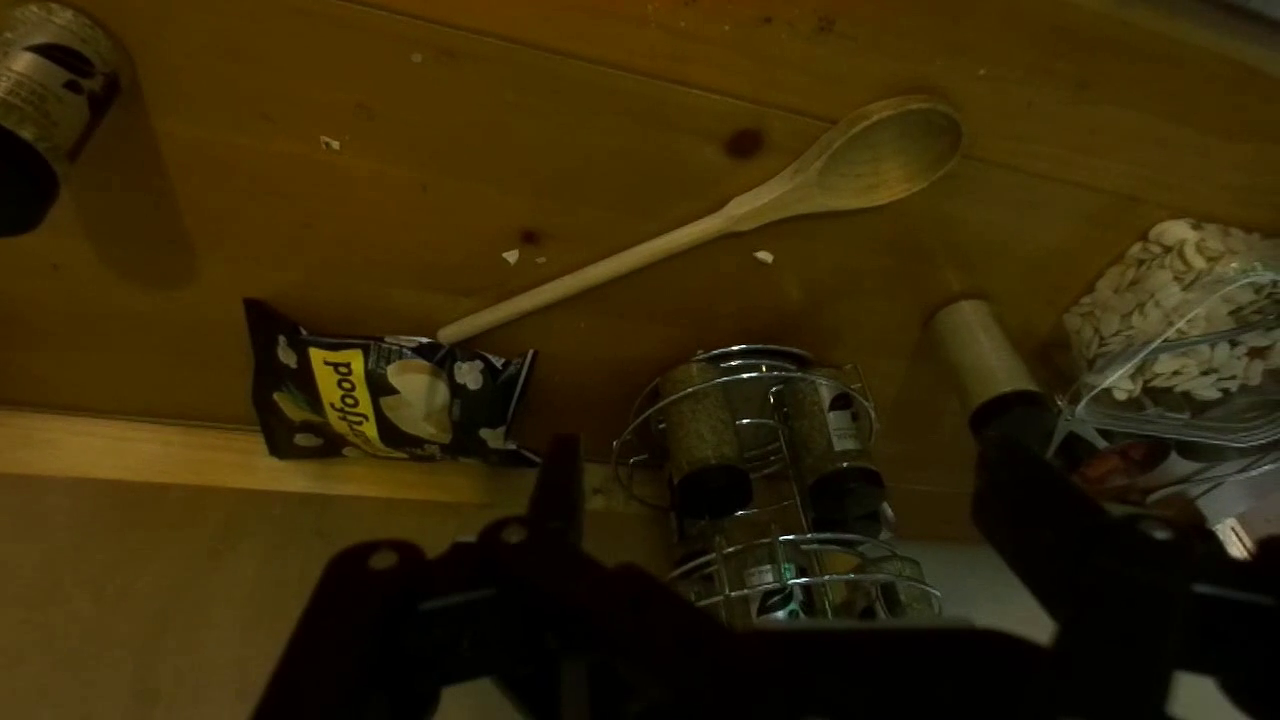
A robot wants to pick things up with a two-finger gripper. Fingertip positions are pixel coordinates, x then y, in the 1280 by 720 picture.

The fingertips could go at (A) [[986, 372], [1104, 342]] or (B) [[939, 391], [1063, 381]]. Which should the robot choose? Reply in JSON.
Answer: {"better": "B", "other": "slips"}

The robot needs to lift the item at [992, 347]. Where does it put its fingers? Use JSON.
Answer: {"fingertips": [[939, 383], [1071, 382]]}

